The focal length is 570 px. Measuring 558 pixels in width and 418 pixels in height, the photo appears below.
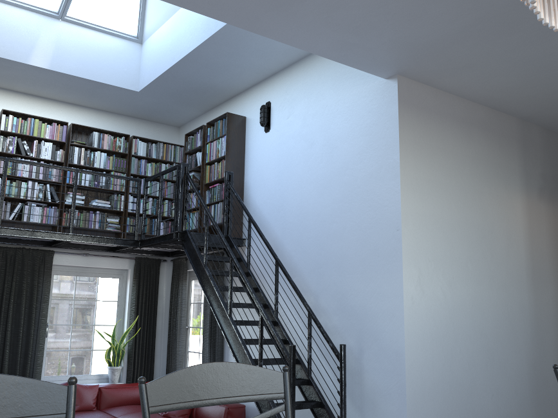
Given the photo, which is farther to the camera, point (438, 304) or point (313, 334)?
point (313, 334)

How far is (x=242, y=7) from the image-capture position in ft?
13.8

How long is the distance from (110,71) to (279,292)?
370cm

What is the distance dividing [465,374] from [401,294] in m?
1.06

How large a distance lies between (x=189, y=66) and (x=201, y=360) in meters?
3.98

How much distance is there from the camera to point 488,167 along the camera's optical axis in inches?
237

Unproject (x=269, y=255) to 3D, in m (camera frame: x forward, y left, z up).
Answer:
(6.66, 0.11, -0.54)

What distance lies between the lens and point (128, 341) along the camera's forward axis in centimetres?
803

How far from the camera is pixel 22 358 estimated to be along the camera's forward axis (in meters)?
7.23

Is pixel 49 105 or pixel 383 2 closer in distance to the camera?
pixel 383 2

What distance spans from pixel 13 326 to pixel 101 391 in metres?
1.42

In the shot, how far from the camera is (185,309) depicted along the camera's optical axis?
26.5 feet

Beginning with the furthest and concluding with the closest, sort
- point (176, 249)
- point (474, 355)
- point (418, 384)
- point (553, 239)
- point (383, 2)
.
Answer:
point (176, 249) > point (553, 239) > point (474, 355) > point (418, 384) > point (383, 2)

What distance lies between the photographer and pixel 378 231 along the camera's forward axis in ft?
17.4

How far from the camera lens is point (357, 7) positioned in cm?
419

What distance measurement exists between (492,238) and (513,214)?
50 centimetres

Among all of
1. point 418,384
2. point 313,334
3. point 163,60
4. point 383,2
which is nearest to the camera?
point 383,2

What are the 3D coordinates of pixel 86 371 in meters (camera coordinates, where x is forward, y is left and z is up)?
(7.91, 2.68, -2.26)

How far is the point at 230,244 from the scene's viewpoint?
6.81 metres

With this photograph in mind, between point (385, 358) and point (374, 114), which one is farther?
point (374, 114)

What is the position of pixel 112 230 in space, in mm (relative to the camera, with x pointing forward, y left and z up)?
(7963, 2338, -303)

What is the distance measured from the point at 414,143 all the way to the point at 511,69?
3.55 ft

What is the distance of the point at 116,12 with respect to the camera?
7316 mm
